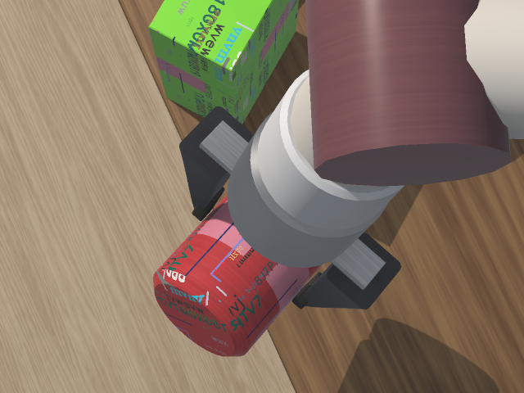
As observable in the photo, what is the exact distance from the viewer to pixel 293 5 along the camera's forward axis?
3.157ft

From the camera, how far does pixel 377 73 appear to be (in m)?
0.551

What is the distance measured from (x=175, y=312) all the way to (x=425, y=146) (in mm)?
319

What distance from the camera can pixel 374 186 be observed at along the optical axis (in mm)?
640

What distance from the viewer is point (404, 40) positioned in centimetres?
55.0

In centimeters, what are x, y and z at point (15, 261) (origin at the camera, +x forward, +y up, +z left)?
(183.7, -8.9, 33.6)

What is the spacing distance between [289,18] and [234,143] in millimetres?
247

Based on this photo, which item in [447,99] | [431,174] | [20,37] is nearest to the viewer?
[447,99]

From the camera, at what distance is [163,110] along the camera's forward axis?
6.161 feet

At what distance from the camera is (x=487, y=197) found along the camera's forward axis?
1019 mm

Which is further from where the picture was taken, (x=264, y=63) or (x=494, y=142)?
(x=264, y=63)

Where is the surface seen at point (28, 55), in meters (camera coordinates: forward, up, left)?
(1.893, 0.199, 0.329)

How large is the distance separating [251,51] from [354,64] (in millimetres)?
343

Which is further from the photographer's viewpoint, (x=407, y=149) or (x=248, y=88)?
(x=248, y=88)

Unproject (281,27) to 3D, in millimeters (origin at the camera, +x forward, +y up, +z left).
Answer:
(961, 121, -14)

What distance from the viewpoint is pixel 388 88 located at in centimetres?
54.7

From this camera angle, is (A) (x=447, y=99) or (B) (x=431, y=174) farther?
(B) (x=431, y=174)

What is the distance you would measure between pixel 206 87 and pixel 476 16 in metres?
0.396

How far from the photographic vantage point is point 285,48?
1.038m

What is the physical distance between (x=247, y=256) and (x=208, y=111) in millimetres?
226

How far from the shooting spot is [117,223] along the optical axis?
6.061 ft

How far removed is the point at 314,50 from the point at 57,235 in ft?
4.278

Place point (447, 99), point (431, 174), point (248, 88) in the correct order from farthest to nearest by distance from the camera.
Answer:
point (248, 88)
point (431, 174)
point (447, 99)
